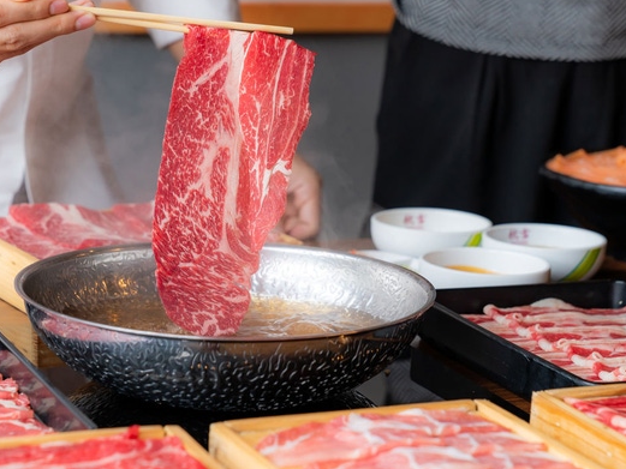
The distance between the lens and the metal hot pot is 1019mm.
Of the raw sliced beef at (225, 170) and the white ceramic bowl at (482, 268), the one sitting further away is the white ceramic bowl.
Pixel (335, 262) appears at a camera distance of 1225mm.
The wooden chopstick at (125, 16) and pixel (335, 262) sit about 244mm from each other.
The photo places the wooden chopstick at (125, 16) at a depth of 1126mm.
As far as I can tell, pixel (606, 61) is 1995mm from the camera.
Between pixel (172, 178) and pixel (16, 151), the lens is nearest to pixel (172, 178).
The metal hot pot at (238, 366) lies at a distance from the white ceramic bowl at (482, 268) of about 433mm.
